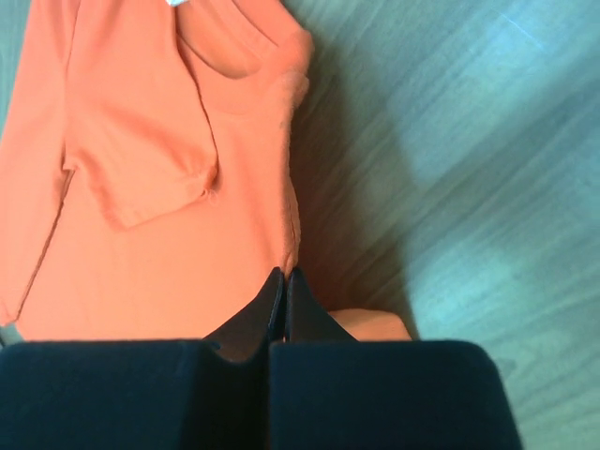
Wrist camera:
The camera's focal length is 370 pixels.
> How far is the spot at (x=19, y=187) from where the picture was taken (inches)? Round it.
That's 14 in.
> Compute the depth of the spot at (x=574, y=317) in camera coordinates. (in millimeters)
162 mm from the camera.
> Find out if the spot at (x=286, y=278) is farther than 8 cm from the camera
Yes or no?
Yes
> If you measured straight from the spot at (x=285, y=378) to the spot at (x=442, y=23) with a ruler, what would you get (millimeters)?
approx 167 mm
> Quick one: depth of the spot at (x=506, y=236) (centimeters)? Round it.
Estimated at 17 cm.
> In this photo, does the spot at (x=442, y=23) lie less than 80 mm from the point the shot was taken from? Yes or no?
No
